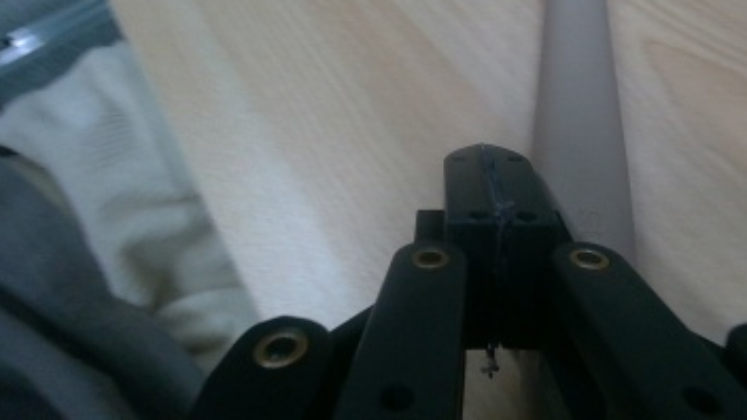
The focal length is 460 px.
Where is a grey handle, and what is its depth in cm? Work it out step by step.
Pixel: (580, 79)
Endpoints: (538, 91), (617, 83)
Span in the image = sqrt((617 - 538)**2 + (91 - 83)**2) = 79 px
Physical span ~ 2.0 cm
Depth = focal length * physical span / span in the image = 460 * 2.0 / 79 = 11.6 cm
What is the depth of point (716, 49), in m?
0.126
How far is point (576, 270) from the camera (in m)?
0.070
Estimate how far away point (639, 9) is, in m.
0.134
